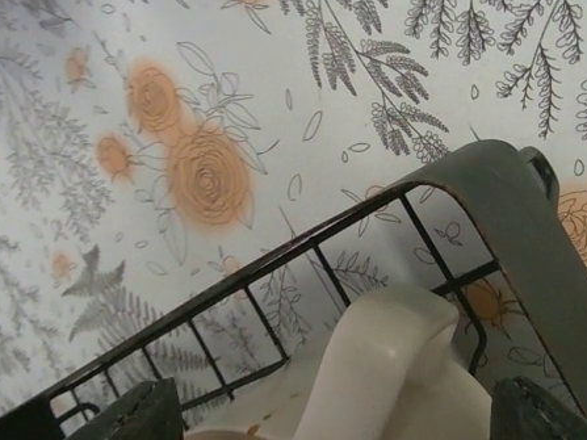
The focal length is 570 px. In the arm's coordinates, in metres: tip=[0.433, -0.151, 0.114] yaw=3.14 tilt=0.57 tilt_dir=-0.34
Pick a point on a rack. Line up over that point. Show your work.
Rack: pixel (533, 255)
Spot straight below the gripper: (394, 353)
Offset right in the image ≈ 0.019 m
Offset up in the image ≈ 0.015 m
Image right, in the arm's axes = (cos(yaw), sin(yaw)) = (cos(3.14), sin(3.14)) = (-1.000, 0.002)
Image up, in the arm's axes = (-sin(yaw), cos(yaw)) = (-0.002, -1.000)
Move = offset right × image right + offset up × image up = 0.019 × (-1.000, 0.002) + 0.015 × (-0.002, -1.000) = (-0.019, -0.015) m
New position = tip + move = (0.433, -0.151) + (-0.019, -0.015) = (0.414, -0.166) m
Length of the move = √((-0.019)² + (-0.015)²) = 0.024 m
Lined up already (within 0.02 m)? 0.024 ≥ 0.02, so no
